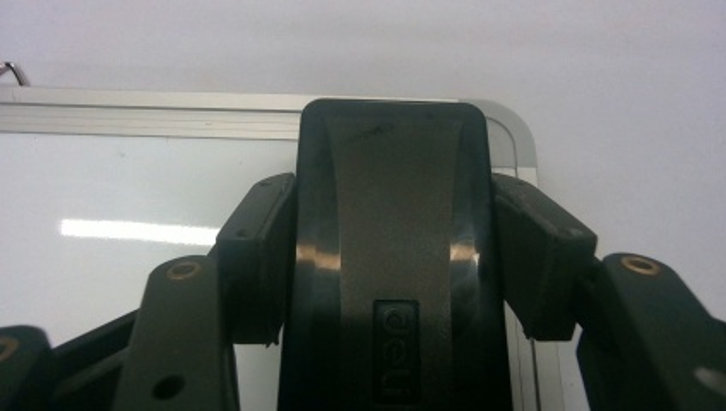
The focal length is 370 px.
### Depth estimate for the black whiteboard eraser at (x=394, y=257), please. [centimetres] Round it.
about 8 centimetres

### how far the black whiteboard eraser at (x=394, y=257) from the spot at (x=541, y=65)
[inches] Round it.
about 5 inches

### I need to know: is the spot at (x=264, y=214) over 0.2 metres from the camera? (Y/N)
N

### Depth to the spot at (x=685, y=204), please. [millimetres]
about 133 millimetres

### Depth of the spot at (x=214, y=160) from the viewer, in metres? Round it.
about 0.13 metres

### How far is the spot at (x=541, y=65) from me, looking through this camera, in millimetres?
about 151 millimetres

